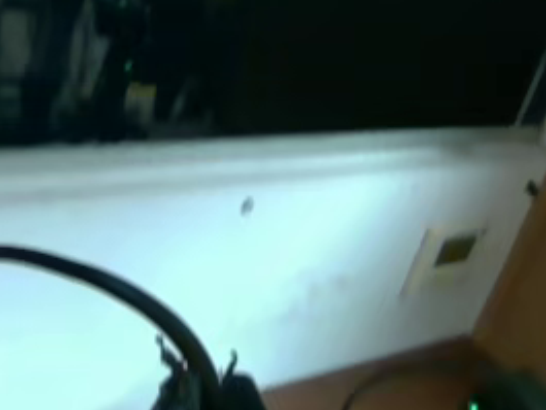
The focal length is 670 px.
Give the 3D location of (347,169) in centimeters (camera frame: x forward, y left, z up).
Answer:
(84.1, -9.1, 4.4)

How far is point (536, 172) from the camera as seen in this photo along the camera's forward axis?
109.5cm

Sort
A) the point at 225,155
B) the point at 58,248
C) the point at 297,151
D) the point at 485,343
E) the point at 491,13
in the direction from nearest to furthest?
1. the point at 58,248
2. the point at 225,155
3. the point at 297,151
4. the point at 491,13
5. the point at 485,343

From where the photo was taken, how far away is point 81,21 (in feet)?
1.883

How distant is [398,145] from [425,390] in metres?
0.425

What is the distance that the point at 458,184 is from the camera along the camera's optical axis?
99.0 centimetres

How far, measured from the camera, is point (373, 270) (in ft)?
3.279

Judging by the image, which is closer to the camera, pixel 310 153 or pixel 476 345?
pixel 310 153

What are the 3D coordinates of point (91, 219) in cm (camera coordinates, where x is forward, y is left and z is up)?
(66.5, 18.3, -1.4)

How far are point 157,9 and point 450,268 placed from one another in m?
0.702

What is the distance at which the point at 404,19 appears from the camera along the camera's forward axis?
0.782 m

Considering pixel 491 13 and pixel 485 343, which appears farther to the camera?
pixel 485 343

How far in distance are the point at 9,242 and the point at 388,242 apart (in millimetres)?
546

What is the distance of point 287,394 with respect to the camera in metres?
0.998

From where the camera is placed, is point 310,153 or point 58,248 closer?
point 58,248

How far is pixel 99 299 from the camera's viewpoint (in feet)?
2.398

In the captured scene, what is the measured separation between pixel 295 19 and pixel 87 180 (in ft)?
0.893

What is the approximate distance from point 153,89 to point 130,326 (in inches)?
11.46

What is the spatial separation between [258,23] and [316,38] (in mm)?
80

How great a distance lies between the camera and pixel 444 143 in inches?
37.15

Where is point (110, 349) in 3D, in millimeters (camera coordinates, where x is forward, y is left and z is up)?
(784, 192, -169)

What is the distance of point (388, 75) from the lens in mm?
819

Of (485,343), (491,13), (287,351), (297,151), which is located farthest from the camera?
(485,343)
